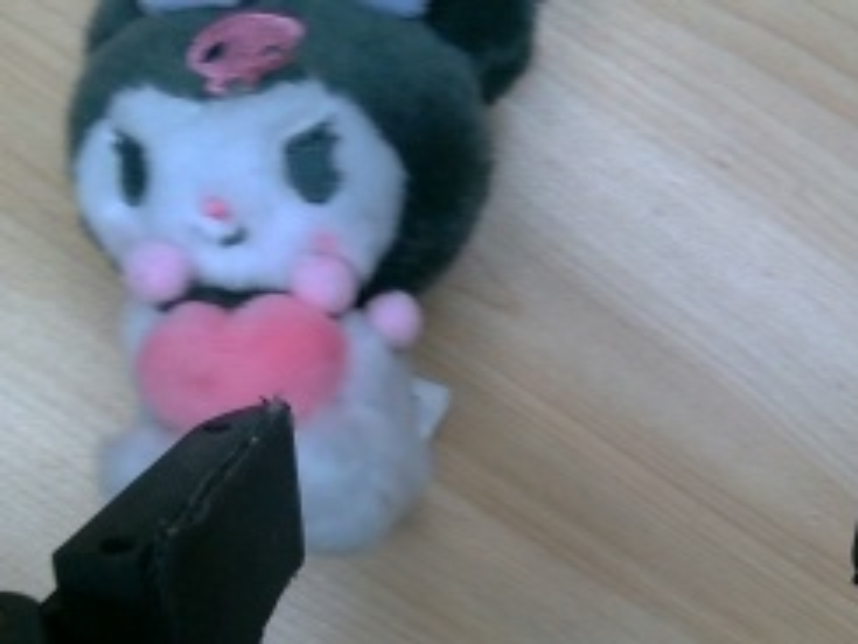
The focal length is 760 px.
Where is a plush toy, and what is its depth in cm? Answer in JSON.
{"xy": [274, 225], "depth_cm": 11.9}
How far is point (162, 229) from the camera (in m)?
0.121
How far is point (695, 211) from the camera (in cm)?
17.6
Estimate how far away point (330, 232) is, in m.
0.120
